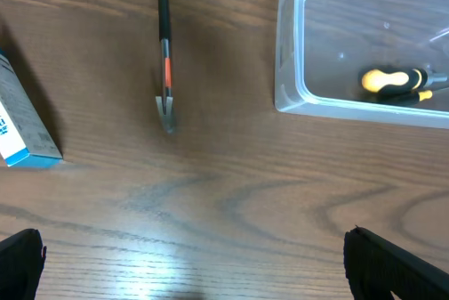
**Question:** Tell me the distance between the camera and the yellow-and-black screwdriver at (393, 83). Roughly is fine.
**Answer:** 347 mm.

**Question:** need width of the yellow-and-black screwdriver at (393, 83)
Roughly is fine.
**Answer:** 28 mm.

